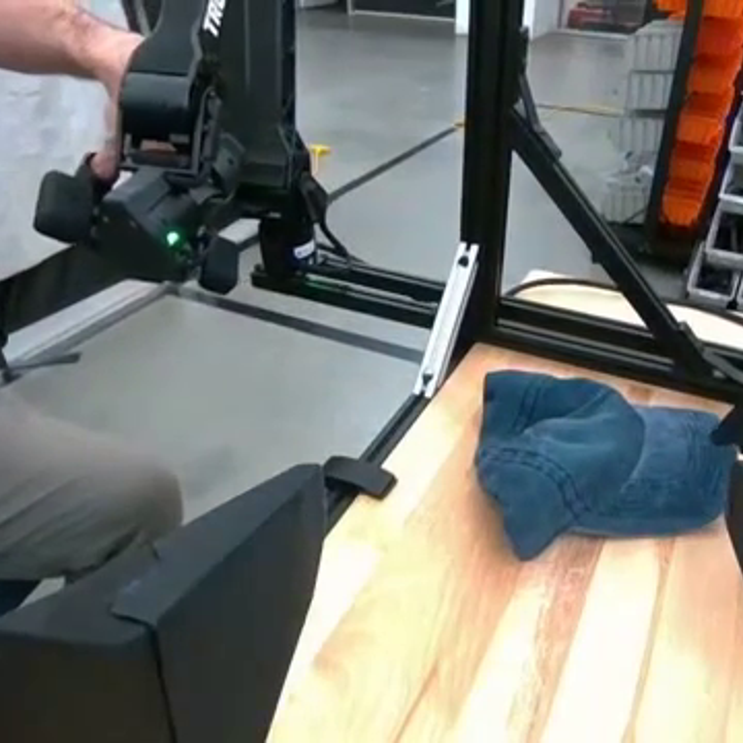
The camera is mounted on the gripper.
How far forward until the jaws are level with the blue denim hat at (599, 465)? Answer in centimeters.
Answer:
Around 32.2 cm.
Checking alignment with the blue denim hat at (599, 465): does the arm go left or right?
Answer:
Right.
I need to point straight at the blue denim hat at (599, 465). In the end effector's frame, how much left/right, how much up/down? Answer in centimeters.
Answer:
Right 8.9 cm, down 16.8 cm.
